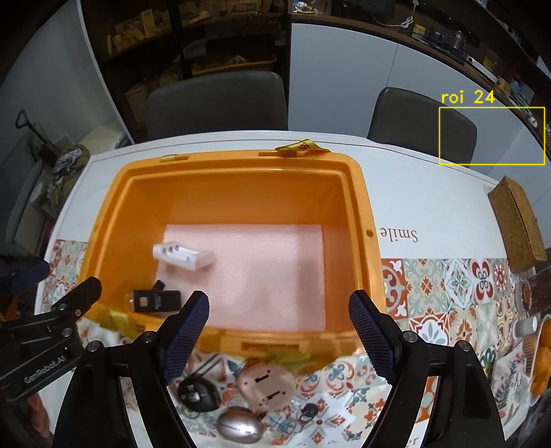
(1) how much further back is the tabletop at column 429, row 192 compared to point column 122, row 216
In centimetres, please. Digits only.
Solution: 16.9
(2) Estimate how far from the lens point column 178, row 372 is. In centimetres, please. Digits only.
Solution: 6.8
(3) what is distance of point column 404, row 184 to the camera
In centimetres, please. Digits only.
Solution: 38.2
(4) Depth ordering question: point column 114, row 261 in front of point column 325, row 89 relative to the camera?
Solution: Yep
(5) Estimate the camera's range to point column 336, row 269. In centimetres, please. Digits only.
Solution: 23.3
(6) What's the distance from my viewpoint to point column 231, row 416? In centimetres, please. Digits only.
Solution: 19.3
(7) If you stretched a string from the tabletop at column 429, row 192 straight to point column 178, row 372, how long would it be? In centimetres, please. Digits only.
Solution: 51.2
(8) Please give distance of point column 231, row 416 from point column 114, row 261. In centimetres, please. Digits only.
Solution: 23.8
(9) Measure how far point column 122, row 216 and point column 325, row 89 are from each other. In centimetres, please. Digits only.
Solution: 79.2
